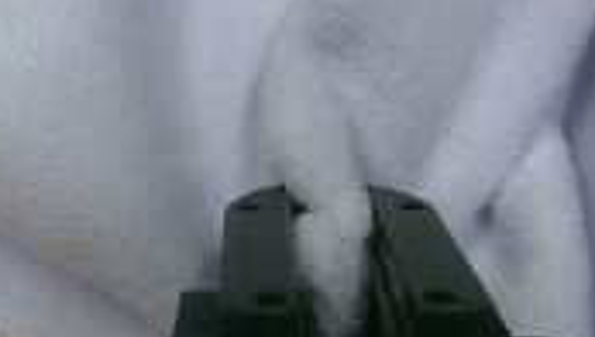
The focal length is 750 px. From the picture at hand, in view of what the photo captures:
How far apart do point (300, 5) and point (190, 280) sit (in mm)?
47

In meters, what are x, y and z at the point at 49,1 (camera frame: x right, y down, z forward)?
(-0.037, -0.025, 0.115)

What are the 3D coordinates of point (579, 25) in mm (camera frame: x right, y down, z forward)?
(43, -21, 119)

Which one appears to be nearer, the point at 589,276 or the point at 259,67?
the point at 589,276

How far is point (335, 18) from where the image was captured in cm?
11.9

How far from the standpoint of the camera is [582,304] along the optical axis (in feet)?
0.33

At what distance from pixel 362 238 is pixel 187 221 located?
0.03 meters

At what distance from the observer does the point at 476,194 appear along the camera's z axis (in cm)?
11.0

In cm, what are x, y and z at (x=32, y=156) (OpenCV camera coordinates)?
(-3.6, -0.2, 10.2)

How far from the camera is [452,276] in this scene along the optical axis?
0.277 ft

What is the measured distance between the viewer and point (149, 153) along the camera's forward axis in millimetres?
111

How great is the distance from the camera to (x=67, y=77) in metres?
0.11

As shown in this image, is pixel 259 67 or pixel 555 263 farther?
pixel 259 67

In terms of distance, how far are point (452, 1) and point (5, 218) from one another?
0.07m

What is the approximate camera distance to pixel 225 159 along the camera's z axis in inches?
4.69

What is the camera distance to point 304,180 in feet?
0.35

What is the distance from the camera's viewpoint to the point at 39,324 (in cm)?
10.2

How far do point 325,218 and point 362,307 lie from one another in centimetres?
1.4

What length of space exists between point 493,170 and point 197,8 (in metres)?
0.06
